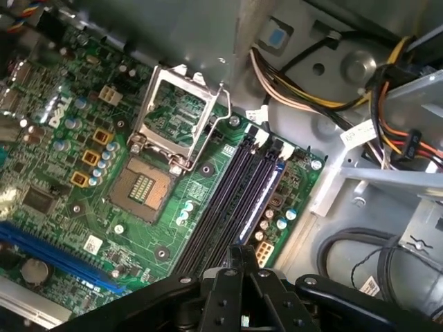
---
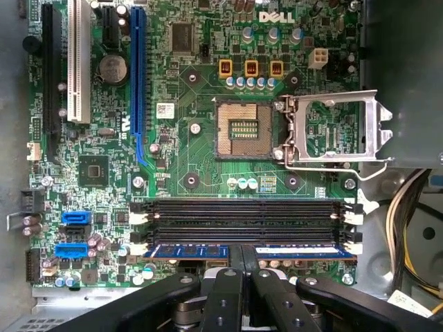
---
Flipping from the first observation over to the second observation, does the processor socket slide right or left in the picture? right
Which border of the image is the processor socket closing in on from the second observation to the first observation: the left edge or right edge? left edge
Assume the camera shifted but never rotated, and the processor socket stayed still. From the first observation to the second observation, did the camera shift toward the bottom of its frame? yes
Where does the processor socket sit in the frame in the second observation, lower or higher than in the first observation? higher
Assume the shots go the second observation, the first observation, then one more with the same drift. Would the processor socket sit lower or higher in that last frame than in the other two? lower
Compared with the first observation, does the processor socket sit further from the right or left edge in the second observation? left
